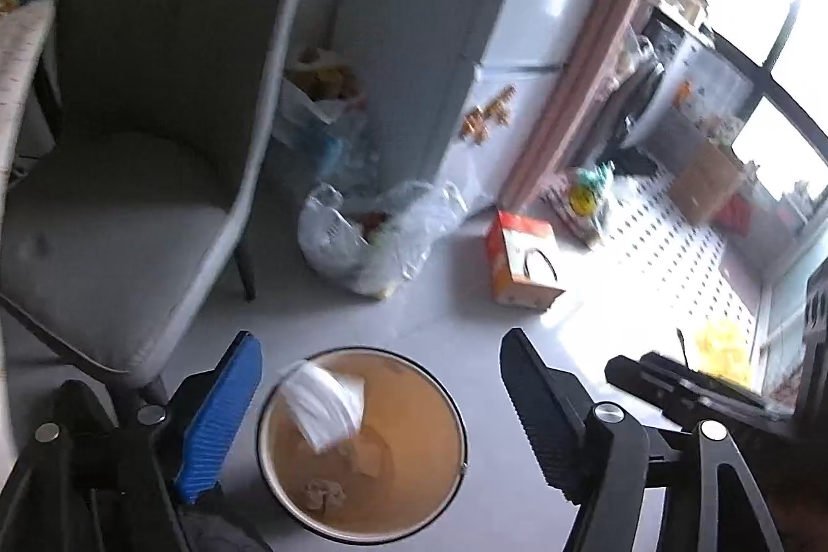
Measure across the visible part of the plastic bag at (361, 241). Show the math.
Real size ≈ 31.9 cm
Opposite edges: (298, 243), (438, 239)
Apparent size = √((438 − 298)² + (243 − 239)²) = 140 px
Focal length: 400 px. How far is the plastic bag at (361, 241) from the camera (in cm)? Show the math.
Distance from the camera = focal length × real size ÷ apparent size = 400 × 31.9 ÷ 140 = 91.1 cm
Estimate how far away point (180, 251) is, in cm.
47.6
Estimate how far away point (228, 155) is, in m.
0.547
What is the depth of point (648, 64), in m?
1.192
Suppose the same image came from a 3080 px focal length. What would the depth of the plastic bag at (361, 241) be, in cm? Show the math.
Distance from the camera = focal length × real size ÷ apparent size = 3080 × 31.9 ÷ 140 = 701.8 cm
